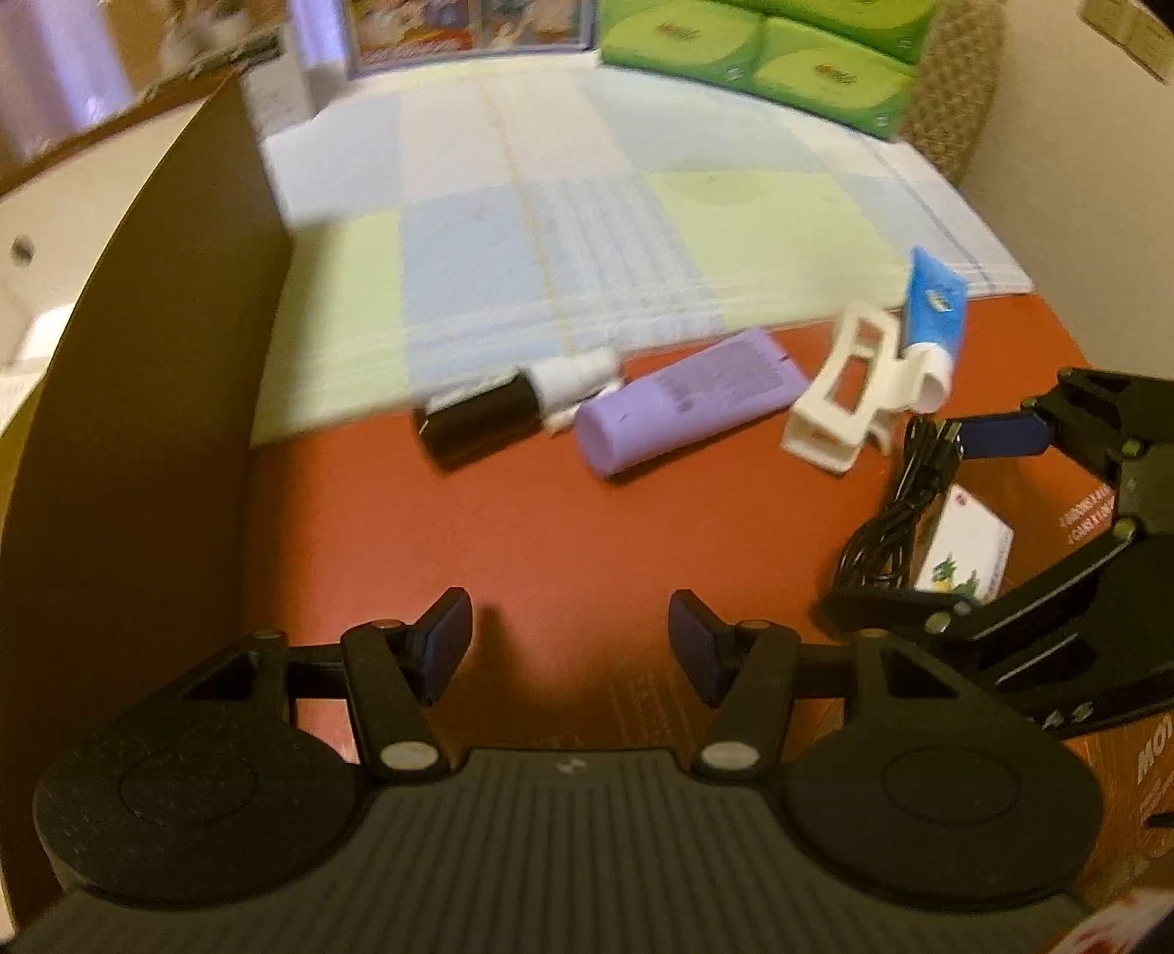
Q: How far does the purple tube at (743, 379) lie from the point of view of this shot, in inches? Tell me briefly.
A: 8.6 inches.
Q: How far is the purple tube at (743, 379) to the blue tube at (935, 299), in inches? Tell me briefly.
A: About 6.3 inches, straight-line.
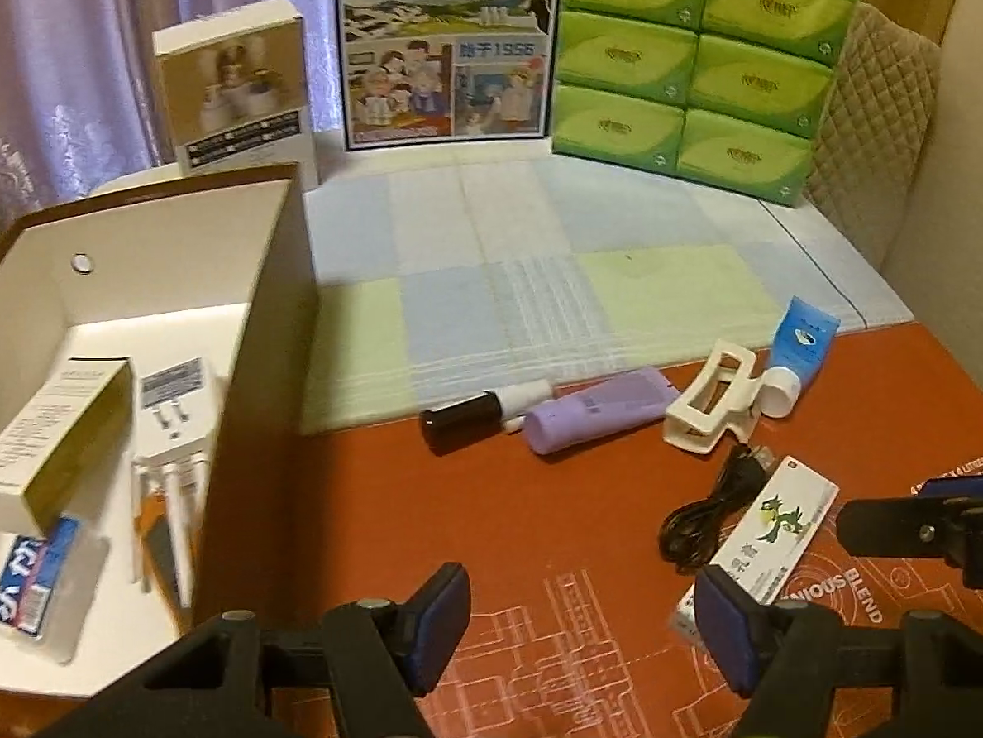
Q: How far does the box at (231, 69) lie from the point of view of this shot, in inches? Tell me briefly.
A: 15.5 inches.
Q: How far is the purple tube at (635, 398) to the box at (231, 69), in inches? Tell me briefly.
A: About 17.1 inches, straight-line.
